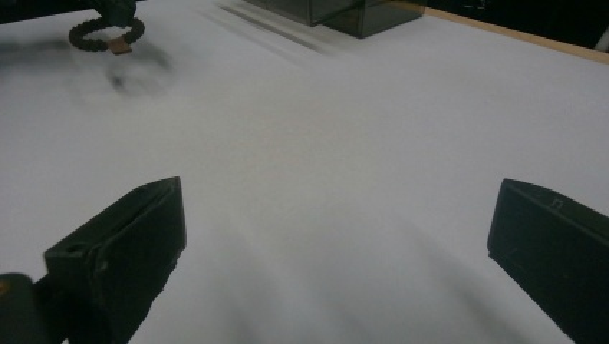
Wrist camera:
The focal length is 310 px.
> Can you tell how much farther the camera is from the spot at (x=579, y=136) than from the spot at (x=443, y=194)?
Depth difference is 4.0 centimeters.
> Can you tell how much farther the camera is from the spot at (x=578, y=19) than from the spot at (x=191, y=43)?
Depth difference is 97.4 centimeters.
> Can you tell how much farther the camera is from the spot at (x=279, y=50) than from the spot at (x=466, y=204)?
Depth difference is 16.2 centimeters.
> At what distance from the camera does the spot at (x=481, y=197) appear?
Roughly 18.6 centimeters.
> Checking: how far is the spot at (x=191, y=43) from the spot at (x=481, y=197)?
The distance is about 33.6 centimeters.
